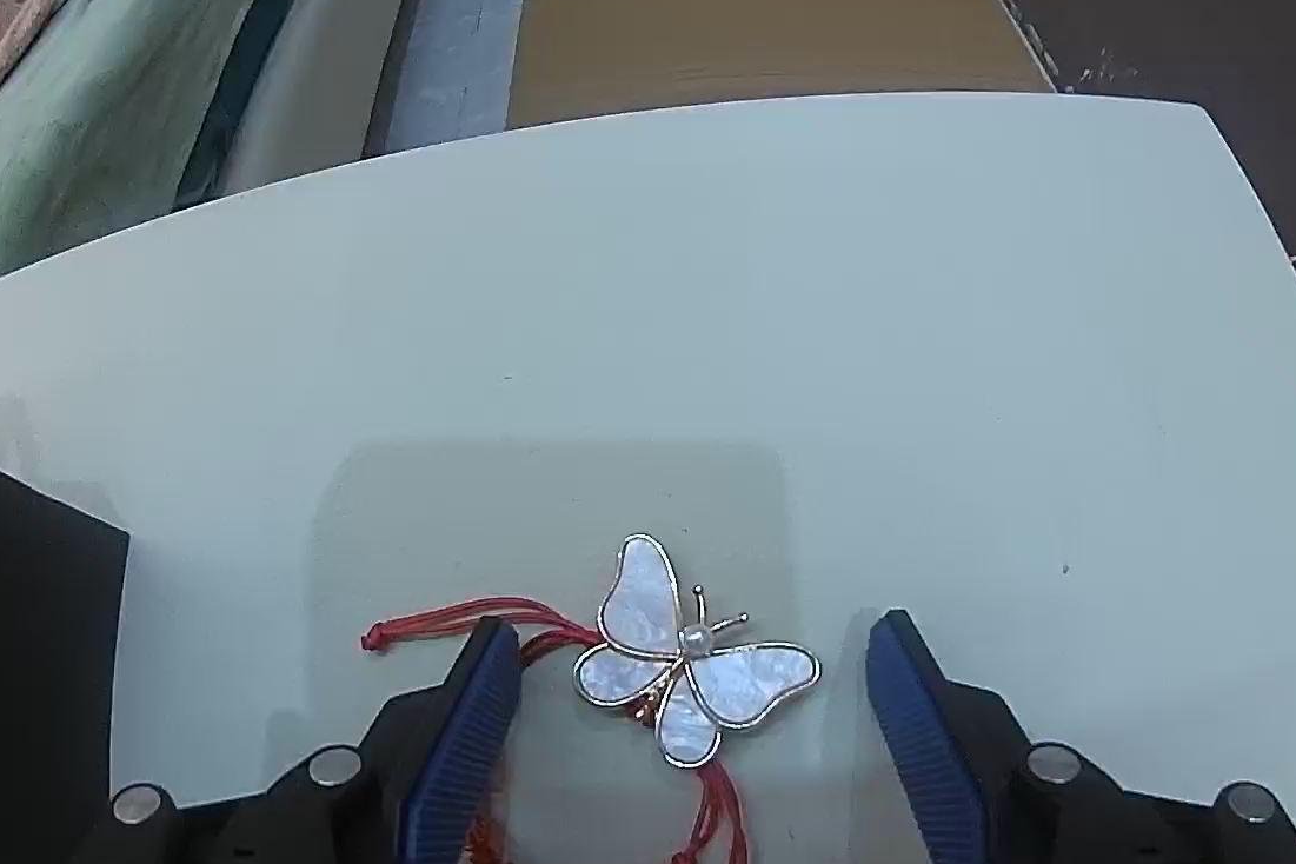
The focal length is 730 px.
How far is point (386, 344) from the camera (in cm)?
14.9
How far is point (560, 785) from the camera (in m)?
0.117
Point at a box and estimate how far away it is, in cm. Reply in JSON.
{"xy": [688, 0], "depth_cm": 84.5}
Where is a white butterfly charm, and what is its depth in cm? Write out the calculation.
Position in the image: (700, 686)
Opposite edges: (601, 606), (759, 721)
Size in pixels = sqrt((759 - 601)^2 + (721 - 606)^2) = 195 px
Actual size ≈ 3.4 cm
Depth = focal length * actual size / size in pixels = 730 * 3.4 / 195 = 12.7 cm
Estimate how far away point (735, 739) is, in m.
0.119
